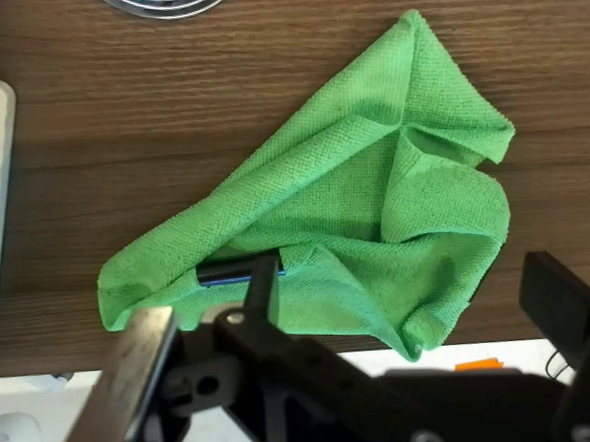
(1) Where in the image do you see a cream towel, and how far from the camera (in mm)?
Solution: No cream towel visible.
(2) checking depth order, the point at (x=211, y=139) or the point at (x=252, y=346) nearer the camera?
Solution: The point at (x=252, y=346).
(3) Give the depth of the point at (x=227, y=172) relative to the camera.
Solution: Approximately 264 mm.
